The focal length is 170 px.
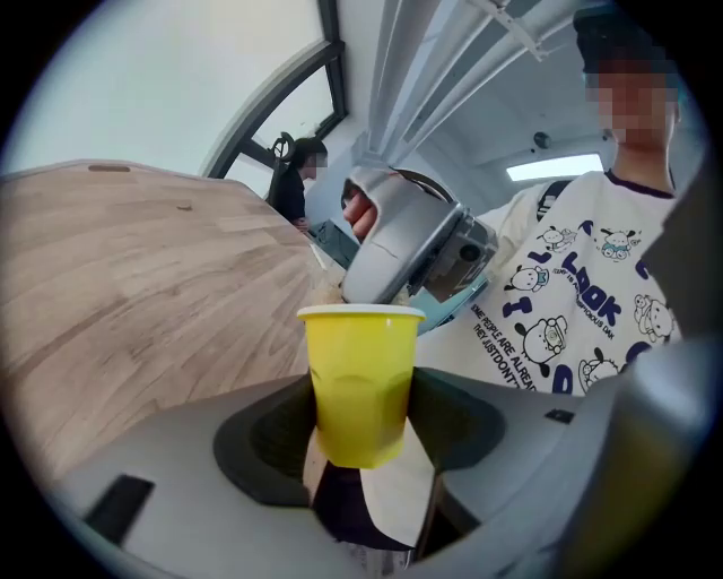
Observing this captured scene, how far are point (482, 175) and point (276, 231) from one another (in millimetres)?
3260

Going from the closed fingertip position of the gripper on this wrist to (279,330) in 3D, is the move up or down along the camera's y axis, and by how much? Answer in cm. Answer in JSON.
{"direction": "down", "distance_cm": 2.9}

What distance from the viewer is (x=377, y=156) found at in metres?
2.313

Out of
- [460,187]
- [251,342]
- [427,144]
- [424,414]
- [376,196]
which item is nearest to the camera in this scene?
[424,414]

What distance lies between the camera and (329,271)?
2.266ft

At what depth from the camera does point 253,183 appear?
117.2 centimetres

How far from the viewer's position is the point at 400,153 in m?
1.787

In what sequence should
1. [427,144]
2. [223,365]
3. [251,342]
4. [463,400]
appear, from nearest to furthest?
[463,400] → [223,365] → [251,342] → [427,144]

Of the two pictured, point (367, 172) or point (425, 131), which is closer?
point (367, 172)

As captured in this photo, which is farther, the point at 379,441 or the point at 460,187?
the point at 460,187

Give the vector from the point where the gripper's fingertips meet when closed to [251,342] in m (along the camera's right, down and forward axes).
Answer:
(-0.171, 0.033, 0.115)

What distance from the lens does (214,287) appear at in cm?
23.4

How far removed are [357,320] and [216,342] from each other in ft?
0.758

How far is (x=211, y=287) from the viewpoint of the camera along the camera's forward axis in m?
0.230

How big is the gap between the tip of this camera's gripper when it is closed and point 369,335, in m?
0.056

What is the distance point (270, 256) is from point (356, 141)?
5.895ft

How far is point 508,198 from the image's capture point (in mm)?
2279

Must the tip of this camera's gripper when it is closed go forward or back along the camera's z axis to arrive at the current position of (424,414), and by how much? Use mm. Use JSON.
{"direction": "back", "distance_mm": 43}

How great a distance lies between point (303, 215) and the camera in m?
0.983

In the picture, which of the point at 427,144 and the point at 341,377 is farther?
the point at 427,144

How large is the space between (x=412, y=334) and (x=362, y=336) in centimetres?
2.6

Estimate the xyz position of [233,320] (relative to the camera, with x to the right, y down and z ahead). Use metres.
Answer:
(-0.195, 0.056, 0.226)

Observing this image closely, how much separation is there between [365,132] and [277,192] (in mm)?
1448

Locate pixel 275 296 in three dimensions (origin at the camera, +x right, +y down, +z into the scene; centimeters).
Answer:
(-18.0, 2.6, 34.1)

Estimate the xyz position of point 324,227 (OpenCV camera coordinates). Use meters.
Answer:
(-0.439, -0.724, 2.084)

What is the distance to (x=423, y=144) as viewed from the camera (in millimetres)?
2060

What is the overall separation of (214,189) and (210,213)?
19.7 centimetres
